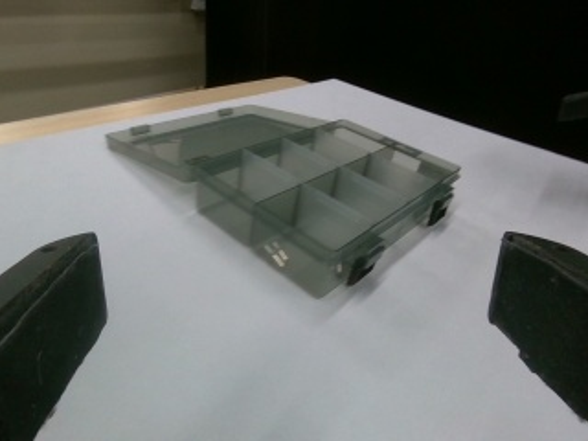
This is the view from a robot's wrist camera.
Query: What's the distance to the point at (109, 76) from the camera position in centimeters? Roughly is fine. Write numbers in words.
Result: One hundred fifty-five centimetres.
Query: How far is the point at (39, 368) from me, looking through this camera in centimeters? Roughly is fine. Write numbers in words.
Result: Six centimetres.
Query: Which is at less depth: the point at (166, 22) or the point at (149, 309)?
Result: The point at (149, 309).
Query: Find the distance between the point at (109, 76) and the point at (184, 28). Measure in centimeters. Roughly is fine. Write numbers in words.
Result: Forty-two centimetres.
